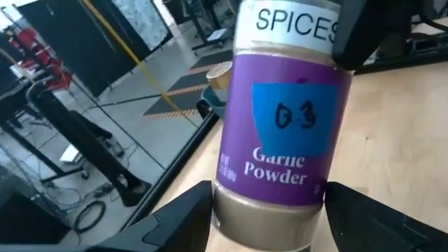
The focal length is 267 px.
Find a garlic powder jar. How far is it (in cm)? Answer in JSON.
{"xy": [281, 140], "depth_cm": 8.7}
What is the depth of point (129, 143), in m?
2.860
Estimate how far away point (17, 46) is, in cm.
226.8
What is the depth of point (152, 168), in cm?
228.6
